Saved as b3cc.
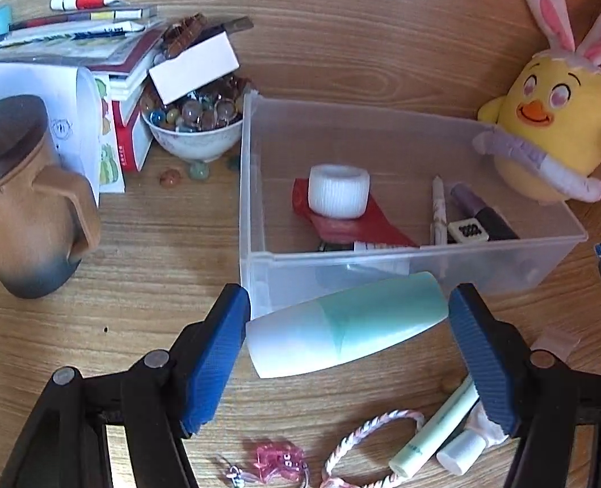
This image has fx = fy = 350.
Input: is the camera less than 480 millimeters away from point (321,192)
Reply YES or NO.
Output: YES.
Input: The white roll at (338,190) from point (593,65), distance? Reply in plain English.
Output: I get 329 millimeters.
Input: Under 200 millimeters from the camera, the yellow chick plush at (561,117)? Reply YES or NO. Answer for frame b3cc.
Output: NO.
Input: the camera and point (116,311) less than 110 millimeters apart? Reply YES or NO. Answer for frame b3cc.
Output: NO.
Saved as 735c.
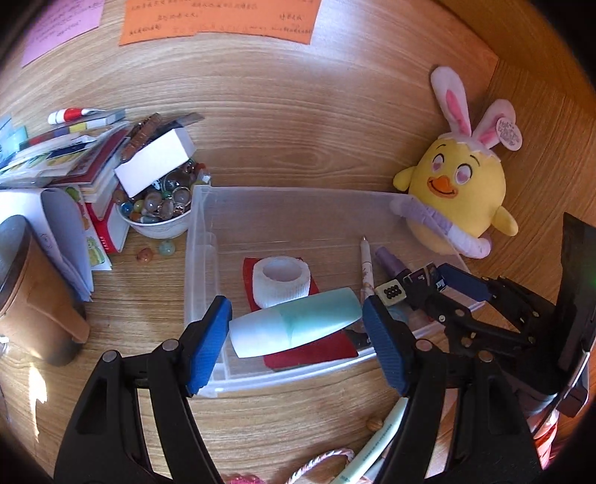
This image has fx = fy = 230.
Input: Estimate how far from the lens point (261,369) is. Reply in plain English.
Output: Looks like 164 millimeters.
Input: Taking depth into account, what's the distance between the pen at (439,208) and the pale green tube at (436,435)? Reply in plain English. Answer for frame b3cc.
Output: Somewhere around 198 millimeters.
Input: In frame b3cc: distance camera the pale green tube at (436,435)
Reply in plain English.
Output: 165 millimeters, roughly.
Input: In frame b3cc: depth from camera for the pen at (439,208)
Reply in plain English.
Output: Maybe 293 millimeters.
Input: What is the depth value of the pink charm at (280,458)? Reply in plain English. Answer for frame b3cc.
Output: It's 164 millimeters away.
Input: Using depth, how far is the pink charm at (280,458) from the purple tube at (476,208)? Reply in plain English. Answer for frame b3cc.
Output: About 262 millimeters, straight-line.
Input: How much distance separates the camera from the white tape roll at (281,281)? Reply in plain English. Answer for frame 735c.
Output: The camera is 137 millimeters from the white tape roll at (281,281).
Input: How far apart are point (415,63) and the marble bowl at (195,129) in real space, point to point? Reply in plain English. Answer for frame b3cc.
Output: The distance is about 250 millimeters.
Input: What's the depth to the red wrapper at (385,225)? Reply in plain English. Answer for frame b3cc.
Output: Its depth is about 218 millimeters.
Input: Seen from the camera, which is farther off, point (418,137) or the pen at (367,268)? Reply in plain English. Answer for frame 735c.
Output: The more distant is point (418,137).
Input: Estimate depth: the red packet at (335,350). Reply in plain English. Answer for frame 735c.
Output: About 119 millimeters from the camera.
